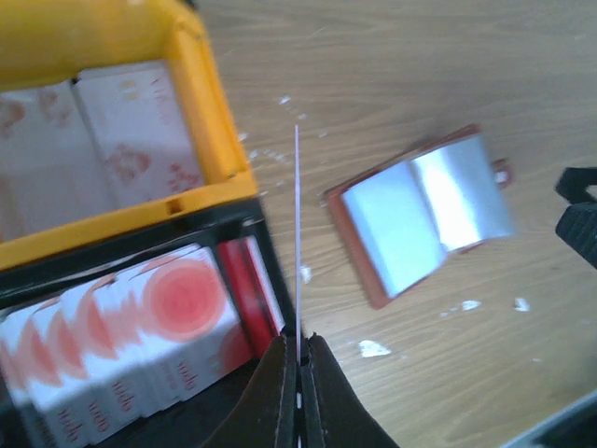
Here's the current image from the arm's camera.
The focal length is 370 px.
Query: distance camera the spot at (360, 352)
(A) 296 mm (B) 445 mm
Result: A
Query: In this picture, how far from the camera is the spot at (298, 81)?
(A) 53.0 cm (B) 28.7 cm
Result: B
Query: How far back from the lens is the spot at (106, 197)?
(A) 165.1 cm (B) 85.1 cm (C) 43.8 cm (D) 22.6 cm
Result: D
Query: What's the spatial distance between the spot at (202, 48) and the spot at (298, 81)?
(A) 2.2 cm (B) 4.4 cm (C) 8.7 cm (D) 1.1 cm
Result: C
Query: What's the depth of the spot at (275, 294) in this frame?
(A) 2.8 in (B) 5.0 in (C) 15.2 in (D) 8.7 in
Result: D
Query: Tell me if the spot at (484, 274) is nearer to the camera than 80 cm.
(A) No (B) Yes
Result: B
